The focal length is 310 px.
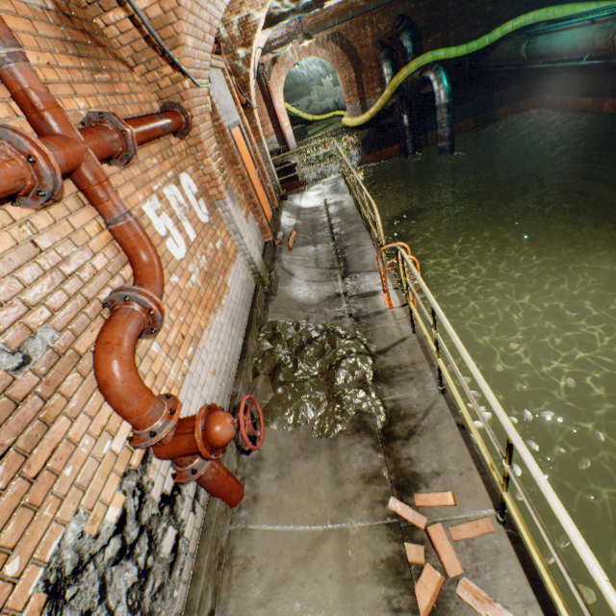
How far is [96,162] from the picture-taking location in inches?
81.0

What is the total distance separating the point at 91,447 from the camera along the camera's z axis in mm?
1713

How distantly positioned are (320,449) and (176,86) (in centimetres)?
426

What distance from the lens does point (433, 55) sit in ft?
41.0

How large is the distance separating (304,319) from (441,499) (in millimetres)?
2992

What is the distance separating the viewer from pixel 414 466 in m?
2.92

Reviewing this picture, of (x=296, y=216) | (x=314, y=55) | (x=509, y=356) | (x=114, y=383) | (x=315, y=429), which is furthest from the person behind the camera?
(x=314, y=55)

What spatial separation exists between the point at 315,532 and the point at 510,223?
54.9ft

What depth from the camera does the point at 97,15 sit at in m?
2.78

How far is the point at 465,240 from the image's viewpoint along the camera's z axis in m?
15.1

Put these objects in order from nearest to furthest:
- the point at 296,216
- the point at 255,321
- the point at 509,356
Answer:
the point at 255,321 → the point at 296,216 → the point at 509,356

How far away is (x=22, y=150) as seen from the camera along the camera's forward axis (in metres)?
1.52

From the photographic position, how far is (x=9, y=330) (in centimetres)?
147

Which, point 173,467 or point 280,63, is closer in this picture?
point 173,467

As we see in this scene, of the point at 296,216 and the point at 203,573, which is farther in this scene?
the point at 296,216

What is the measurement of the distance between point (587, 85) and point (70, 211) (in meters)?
17.3

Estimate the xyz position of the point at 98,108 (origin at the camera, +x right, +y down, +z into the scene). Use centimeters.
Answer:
(-172, -165, 254)

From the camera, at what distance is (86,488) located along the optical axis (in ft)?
5.32

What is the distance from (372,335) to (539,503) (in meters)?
5.61

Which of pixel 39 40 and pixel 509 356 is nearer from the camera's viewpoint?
pixel 39 40

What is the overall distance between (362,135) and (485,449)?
54.5ft

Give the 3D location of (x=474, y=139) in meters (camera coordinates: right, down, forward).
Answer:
(8.31, -8.40, 15.32)

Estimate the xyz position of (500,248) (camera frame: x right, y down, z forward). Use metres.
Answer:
(8.65, -2.67, 13.88)
